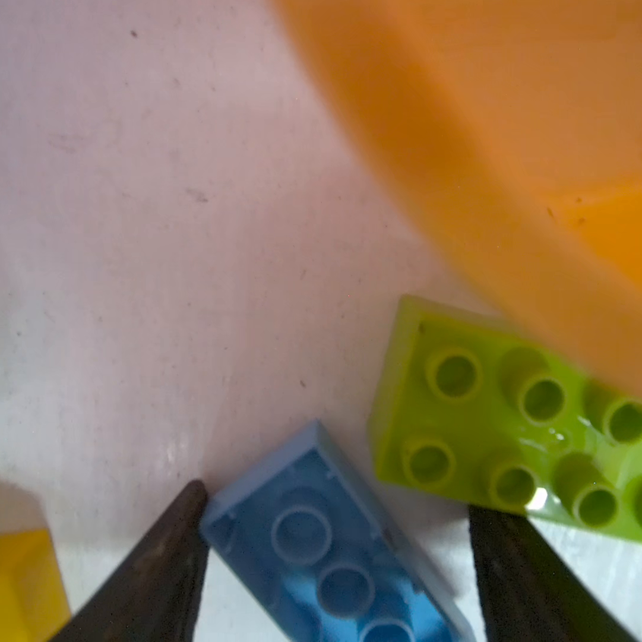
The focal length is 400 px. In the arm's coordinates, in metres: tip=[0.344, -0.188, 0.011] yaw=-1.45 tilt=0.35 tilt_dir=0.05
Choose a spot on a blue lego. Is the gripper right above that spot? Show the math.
Blue lego: at (301, 529)
Where the gripper would land: (331, 509)
Offset right in the image ≈ -0.007 m
Offset up in the image ≈ 0.004 m
Image right, in the arm's axes = (cos(yaw), sin(yaw)) = (cos(-1.45), sin(-1.45)) = (0.121, -0.993)
Image up, in the arm's axes = (-sin(yaw), cos(yaw)) = (0.993, 0.121)
Move = offset right × image right + offset up × image up = -0.007 × (0.121, -0.993) + 0.004 × (0.993, 0.121) = (0.003, 0.007) m
Target = tip + move = (0.344, -0.188) + (0.003, 0.007) = (0.347, -0.181) m
Length of the move = √(0.003² + 0.007²) = 0.008 m
Lined up (within 0.02 m)? 0.008 < 0.02, so yes
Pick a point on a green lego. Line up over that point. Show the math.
Green lego: at (495, 427)
Where the gripper would land: (331, 509)
Offset right in the image ≈ 0.030 m
Offset up in the image ≈ 0.028 m
Image right, in the arm's axes = (cos(yaw), sin(yaw)) = (cos(-1.45), sin(-1.45)) = (0.121, -0.993)
Image up, in the arm's axes = (-sin(yaw), cos(yaw)) = (0.993, 0.121)
Move = offset right × image right + offset up × image up = 0.030 × (0.121, -0.993) + 0.028 × (0.993, 0.121) = (0.031, -0.026) m
Target = tip + move = (0.344, -0.188) + (0.031, -0.026) = (0.375, -0.214) m
Length of the move = √(0.031² + (-0.026)²) = 0.040 m
Lined up to begin with (within 0.02 m)? 0.040 ≥ 0.02, so no
